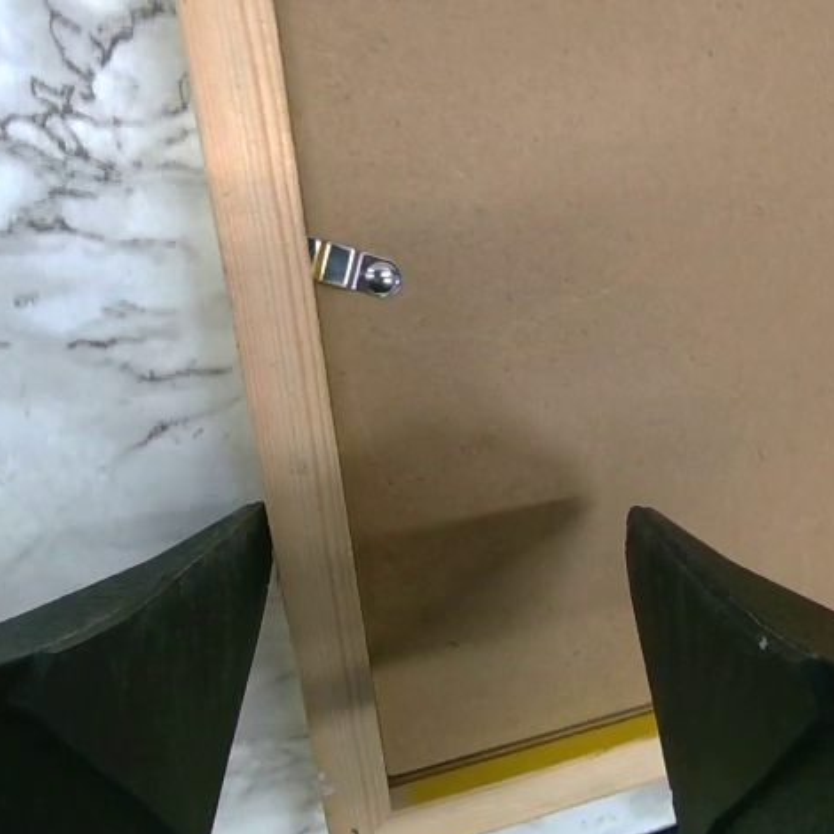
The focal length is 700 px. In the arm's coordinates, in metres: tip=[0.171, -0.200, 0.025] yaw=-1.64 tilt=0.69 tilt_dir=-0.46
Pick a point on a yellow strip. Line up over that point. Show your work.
Yellow strip: at (535, 758)
Spot straight below the gripper: (432, 501)
Offset right in the image ≈ 0.025 m
Offset up in the image ≈ -0.072 m
Image right, in the arm's axes = (cos(yaw), sin(yaw)) = (cos(-1.64), sin(-1.64)) = (-0.069, -0.998)
Image up, in the arm's axes = (-sin(yaw), cos(yaw)) = (0.998, -0.069)
Move = offset right × image right + offset up × image up = 0.025 × (-0.069, -0.998) + (-0.072) × (0.998, -0.069) = (-0.074, -0.020) m
Goal = tip + move = (0.171, -0.200) + (-0.074, -0.020) = (0.097, -0.220) m
Length of the move = √((-0.074)² + (-0.020)²) = 0.077 m
Lined up before moving (within 0.02 m)? 0.077 ≥ 0.02, so no
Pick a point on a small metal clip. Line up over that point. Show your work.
Small metal clip: at (341, 267)
Spot straight below the gripper: (432, 501)
Offset right in the image ≈ -0.019 m
Offset up in the image ≈ 0.053 m
Image right, in the arm's axes = (cos(yaw), sin(yaw)) = (cos(-1.64), sin(-1.64)) = (-0.069, -0.998)
Image up, in the arm's axes = (-sin(yaw), cos(yaw)) = (0.998, -0.069)
Move = offset right × image right + offset up × image up = -0.019 × (-0.069, -0.998) + 0.053 × (0.998, -0.069) = (0.054, 0.015) m
Goal = tip + move = (0.171, -0.200) + (0.054, 0.015) = (0.225, -0.185) m
Length of the move = √(0.054² + 0.015²) = 0.056 m
Lined up before moving (within 0.02 m)? 0.056 ≥ 0.02, so no
